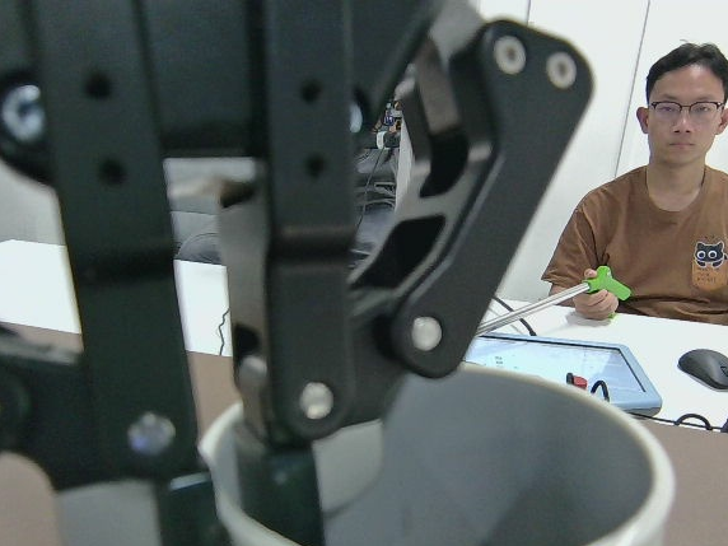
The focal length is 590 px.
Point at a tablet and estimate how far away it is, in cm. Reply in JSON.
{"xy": [568, 363], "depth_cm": 95.1}
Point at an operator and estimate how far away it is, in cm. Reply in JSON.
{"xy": [675, 242], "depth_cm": 142.3}
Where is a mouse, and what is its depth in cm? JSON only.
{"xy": [710, 369], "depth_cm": 97.3}
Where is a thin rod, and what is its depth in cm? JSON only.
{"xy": [555, 299], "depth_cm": 113.2}
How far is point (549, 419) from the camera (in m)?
0.142
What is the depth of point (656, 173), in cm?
144.4
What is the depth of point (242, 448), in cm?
10.3
